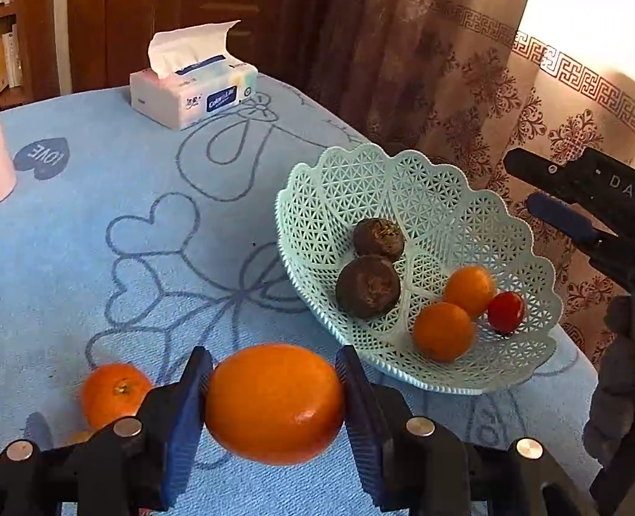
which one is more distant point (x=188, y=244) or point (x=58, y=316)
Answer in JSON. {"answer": "point (x=188, y=244)"}
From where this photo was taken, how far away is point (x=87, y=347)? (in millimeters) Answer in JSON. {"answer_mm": 184}
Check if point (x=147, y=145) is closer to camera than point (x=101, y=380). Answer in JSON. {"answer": false}
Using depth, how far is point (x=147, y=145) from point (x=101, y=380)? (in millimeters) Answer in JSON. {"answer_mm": 254}
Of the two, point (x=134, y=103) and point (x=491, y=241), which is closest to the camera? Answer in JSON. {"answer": "point (x=491, y=241)"}
